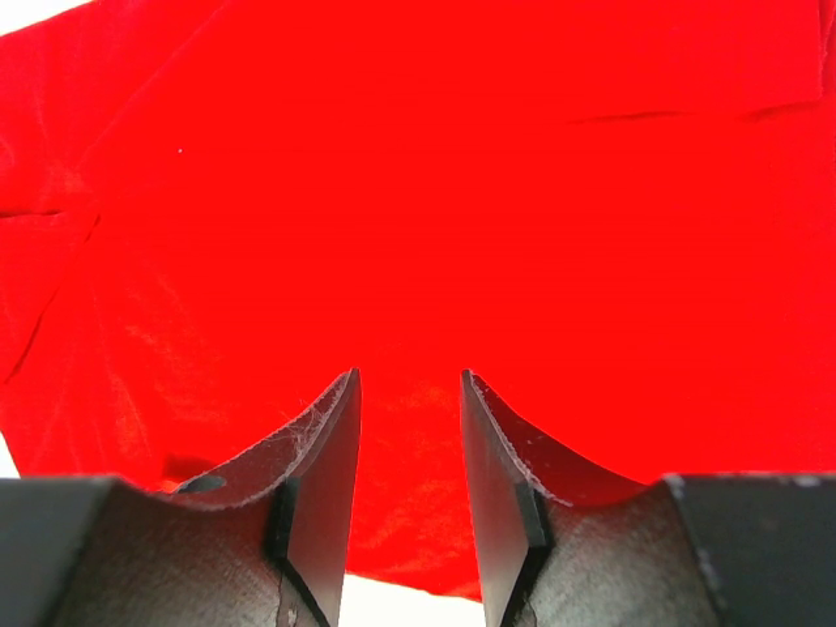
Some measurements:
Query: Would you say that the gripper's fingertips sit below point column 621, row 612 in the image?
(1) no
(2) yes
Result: (1) no
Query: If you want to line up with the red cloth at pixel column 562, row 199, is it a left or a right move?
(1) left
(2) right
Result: (2) right
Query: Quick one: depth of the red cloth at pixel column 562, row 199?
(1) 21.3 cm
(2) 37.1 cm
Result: (1) 21.3 cm
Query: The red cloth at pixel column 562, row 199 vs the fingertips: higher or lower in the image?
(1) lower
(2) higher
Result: (2) higher
